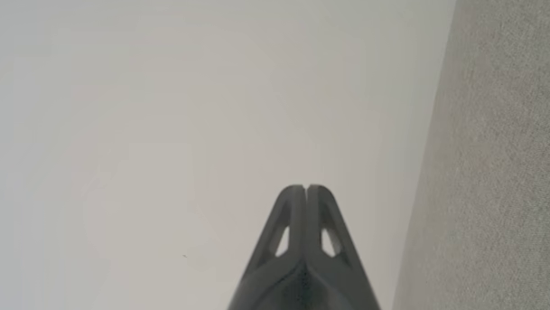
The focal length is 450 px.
Depth-wise, the spot at pixel 27,42 or the spot at pixel 209,134: which comes first? Reply in plain English.

The spot at pixel 27,42 is closest.

Taking depth into account, what's the distance between the spot at pixel 348,63 and the spot at pixel 534,279? Roughly is fine. Reply in plain English.

Around 40 cm, point to point.

I want the one farther from the camera, the spot at pixel 348,63 or the spot at pixel 534,279. Reply in plain English.

The spot at pixel 348,63 is deeper.

How far away does the spot at pixel 502,34 sit from the point where this was shot? Roughly is fine. Reply in plain English.

About 25 cm.

30 cm — is the spot at pixel 68,194 closer than that to the camera?

no

What is the depth value of the spot at pixel 32,60? Roughly is fine. Reply in plain English.

54 cm.

